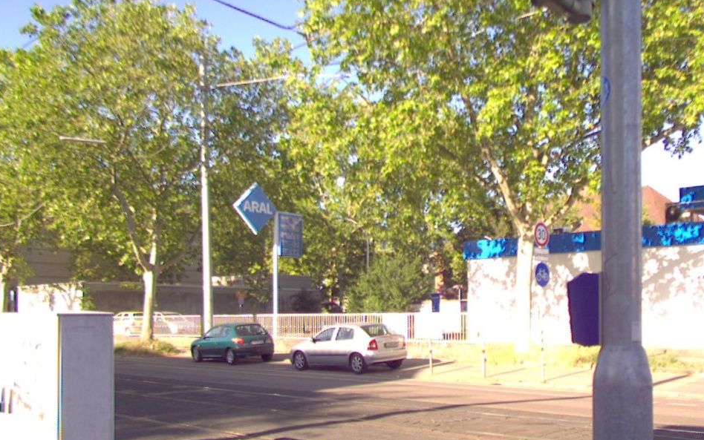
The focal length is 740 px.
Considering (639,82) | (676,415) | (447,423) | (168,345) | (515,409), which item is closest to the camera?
(639,82)

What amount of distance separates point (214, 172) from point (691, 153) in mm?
20044

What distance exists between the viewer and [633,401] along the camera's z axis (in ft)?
42.9

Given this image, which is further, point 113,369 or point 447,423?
point 447,423

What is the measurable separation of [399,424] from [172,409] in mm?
3843

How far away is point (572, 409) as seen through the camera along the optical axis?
429 inches

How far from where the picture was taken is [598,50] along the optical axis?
6.27 feet

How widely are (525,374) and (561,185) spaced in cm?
651

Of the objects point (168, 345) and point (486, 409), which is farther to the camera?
point (168, 345)

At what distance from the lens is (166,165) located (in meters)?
32.3

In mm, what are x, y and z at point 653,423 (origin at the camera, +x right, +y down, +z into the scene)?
(3808, 2479, 8847)

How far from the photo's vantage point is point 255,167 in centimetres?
3632

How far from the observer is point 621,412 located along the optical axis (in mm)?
10480

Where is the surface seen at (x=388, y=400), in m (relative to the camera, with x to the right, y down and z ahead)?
(0.62, 2.92, 12.10)

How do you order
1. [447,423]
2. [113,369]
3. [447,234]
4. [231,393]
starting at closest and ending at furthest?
[113,369]
[447,423]
[231,393]
[447,234]

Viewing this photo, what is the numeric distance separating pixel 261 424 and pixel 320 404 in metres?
2.38

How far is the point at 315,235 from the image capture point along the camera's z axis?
58817 mm

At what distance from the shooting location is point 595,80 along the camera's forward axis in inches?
74.0

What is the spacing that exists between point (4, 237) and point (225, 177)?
2741 cm

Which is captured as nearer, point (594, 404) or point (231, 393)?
point (594, 404)

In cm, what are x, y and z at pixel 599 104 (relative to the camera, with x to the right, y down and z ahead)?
(64, -29, 190)

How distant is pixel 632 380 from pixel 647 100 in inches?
639

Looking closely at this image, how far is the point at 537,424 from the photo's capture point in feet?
29.7
